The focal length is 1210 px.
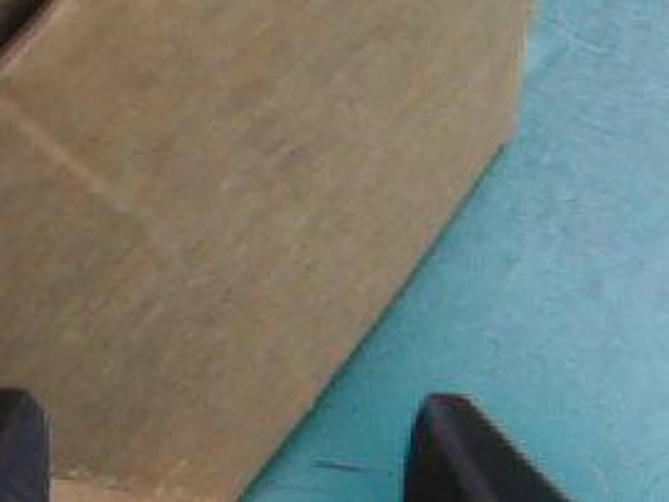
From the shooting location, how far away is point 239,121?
127 millimetres

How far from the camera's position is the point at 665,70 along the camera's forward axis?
26.4cm

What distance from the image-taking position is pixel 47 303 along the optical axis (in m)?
0.12

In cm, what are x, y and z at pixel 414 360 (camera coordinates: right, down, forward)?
(1.6, 2.3, 26.1)

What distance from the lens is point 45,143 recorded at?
0.323 ft

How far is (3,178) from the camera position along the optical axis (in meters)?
0.10

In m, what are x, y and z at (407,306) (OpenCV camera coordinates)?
(0.015, 0.012, 0.262)

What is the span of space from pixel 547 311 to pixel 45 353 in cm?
15.4

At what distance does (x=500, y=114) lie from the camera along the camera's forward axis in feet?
0.78

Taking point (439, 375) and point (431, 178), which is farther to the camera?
point (439, 375)

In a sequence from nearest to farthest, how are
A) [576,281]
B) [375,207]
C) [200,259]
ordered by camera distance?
[200,259]
[375,207]
[576,281]

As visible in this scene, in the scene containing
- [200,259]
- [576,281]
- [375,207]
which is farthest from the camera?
[576,281]

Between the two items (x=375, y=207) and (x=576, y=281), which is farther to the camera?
(x=576, y=281)

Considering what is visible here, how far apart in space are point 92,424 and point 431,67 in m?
0.07

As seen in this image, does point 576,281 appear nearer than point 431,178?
No

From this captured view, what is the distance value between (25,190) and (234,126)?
0.103ft

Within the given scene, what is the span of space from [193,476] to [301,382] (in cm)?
3.2

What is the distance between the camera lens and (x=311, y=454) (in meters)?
0.26

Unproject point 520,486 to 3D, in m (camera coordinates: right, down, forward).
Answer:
(0.015, 0.019, 0.103)

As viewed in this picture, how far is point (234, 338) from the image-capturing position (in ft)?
0.58

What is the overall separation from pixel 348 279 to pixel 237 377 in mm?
31

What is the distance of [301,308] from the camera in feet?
0.65

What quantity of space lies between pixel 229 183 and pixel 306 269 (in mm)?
51
